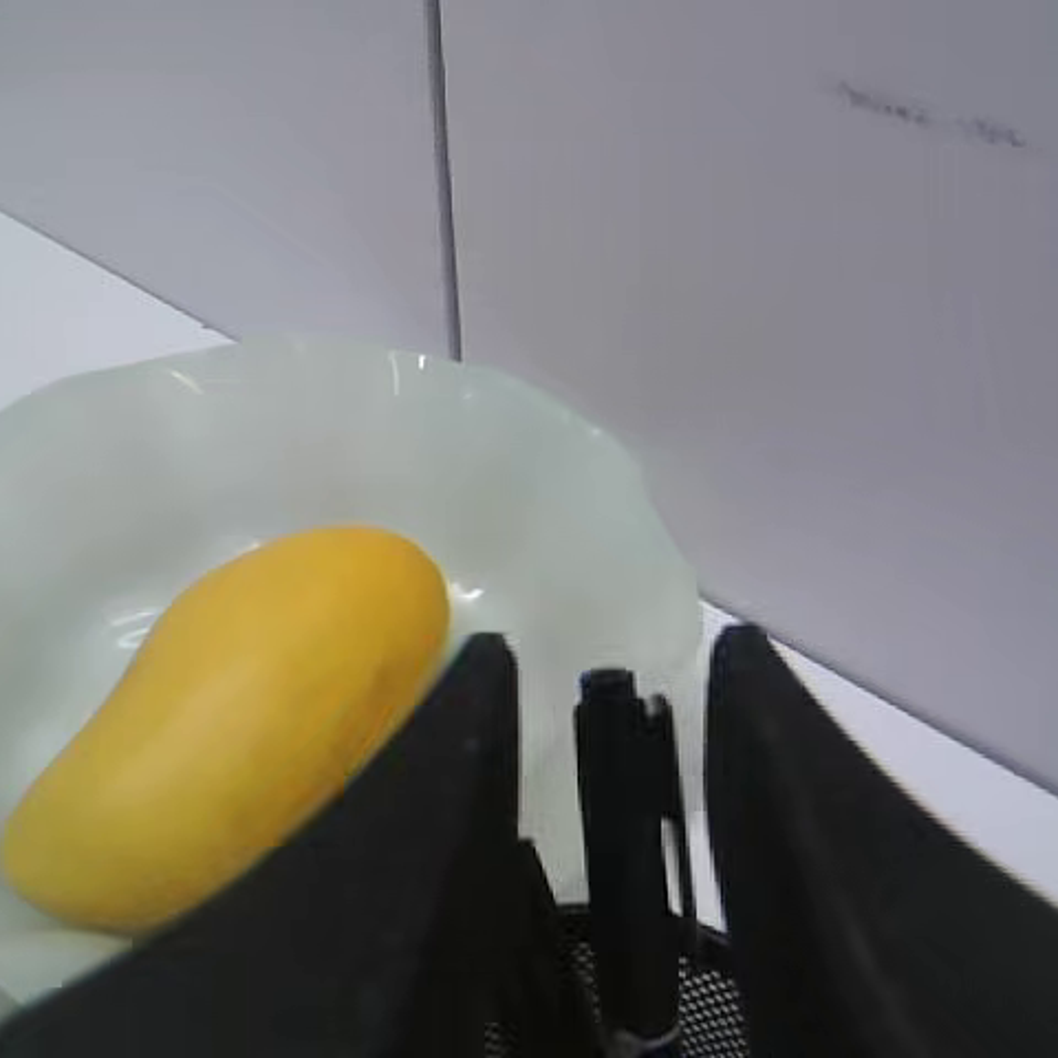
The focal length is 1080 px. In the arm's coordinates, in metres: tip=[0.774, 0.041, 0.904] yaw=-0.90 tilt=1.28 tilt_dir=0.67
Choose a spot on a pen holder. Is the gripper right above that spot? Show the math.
Pen holder: pixel (706, 1003)
Where the gripper would land: (619, 714)
Offset right in the image ≈ 0.021 m
Offset up in the image ≈ 0.020 m, ignoring height (the point only appears below the landing spot because of the viewpoint)
Image right, in the arm's axes = (cos(yaw), sin(yaw)) = (cos(-0.90), sin(-0.90)) = (0.622, -0.783)
Image up, in the arm's axes = (-sin(yaw), cos(yaw)) = (0.783, 0.622)
Move = offset right × image right + offset up × image up = 0.021 × (0.622, -0.783) + 0.020 × (0.783, 0.622) = (0.029, -0.004) m
Goal = tip + move = (0.774, 0.041) + (0.029, -0.004) = (0.803, 0.037) m
Length of the move = √(0.029² + (-0.004)²) = 0.029 m
Lined up (within 0.02 m)? 0.029 ≥ 0.02, so no
